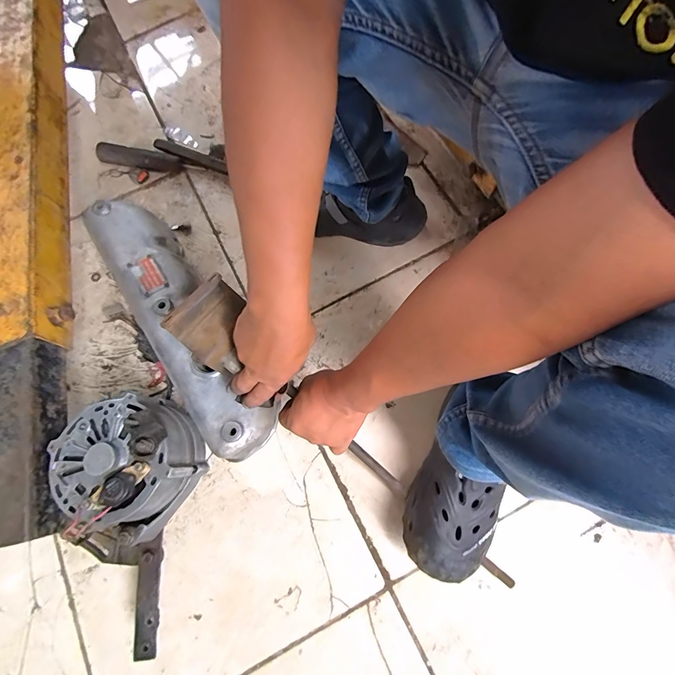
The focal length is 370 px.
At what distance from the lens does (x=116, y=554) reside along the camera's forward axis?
48.8cm

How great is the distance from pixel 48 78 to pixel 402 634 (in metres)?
0.975

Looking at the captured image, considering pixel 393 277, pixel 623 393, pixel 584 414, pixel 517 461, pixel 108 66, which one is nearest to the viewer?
pixel 623 393

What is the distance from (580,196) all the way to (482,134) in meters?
0.209

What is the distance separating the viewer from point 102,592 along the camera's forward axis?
0.499m

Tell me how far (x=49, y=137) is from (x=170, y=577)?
675mm

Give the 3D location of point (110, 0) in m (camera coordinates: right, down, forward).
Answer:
(-0.499, -0.742, 0.810)

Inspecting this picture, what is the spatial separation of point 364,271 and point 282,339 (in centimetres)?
33.1

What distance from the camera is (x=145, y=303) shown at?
545 millimetres

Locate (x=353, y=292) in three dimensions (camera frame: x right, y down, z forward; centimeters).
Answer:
(2.8, -7.6, 62.4)

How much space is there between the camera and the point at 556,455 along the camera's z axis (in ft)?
0.896

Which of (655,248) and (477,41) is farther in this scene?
(477,41)

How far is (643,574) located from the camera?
475mm

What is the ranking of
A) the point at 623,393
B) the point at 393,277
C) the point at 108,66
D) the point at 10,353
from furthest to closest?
the point at 108,66, the point at 393,277, the point at 10,353, the point at 623,393

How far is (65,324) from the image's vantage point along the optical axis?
1.670 ft

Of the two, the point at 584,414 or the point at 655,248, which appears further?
the point at 584,414

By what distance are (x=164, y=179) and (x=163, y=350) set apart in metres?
0.372

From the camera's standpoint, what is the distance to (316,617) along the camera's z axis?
0.480 metres

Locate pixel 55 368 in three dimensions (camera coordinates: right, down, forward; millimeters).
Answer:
(-368, 41, 480)

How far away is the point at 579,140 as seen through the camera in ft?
0.832

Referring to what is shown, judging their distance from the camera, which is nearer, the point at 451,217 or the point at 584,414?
the point at 584,414

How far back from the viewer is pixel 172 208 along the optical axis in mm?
682

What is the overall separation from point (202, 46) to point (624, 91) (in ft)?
2.724
